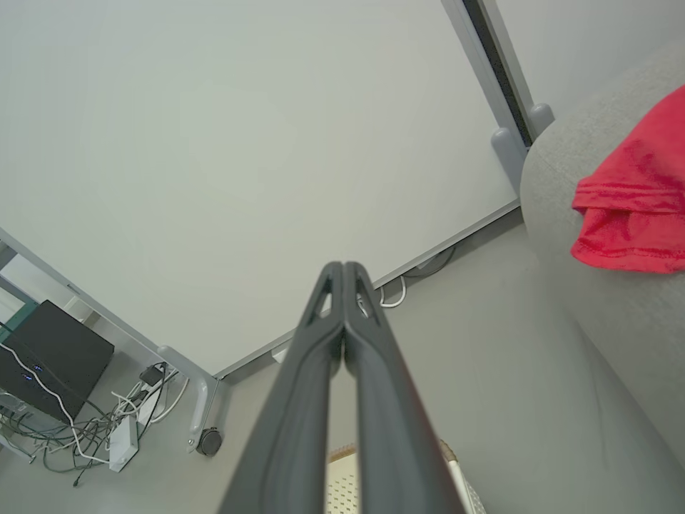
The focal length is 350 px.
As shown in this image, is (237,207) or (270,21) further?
(237,207)

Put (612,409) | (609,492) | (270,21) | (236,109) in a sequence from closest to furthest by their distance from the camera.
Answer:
(609,492) < (612,409) < (270,21) < (236,109)

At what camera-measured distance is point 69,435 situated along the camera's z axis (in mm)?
1555

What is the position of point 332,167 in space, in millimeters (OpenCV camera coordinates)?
(-20, -178, 689)

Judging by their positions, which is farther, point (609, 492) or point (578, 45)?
point (578, 45)

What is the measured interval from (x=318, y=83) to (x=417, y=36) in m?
0.18

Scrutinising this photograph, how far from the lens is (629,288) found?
0.25 m

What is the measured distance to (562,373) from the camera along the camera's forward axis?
52.7 cm

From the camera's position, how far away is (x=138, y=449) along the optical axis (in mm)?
1132

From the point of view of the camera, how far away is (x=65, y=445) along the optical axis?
1.50 metres

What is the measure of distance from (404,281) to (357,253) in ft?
0.59

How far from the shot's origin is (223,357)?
3.153 feet

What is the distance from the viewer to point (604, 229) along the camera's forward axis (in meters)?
0.26

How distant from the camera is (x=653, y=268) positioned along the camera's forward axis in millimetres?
216

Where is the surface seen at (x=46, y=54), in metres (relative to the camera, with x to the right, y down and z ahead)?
(-0.498, -0.340, 0.560)

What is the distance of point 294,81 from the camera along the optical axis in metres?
0.60

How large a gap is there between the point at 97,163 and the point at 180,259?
0.25 meters

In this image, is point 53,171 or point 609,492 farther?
point 53,171

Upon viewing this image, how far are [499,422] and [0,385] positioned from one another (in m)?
1.88

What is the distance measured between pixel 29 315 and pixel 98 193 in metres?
1.64

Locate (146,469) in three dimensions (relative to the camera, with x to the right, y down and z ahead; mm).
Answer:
(-584, 632, 1021)

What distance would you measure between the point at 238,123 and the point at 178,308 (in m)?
0.48

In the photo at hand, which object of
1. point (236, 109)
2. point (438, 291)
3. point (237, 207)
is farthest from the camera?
point (438, 291)
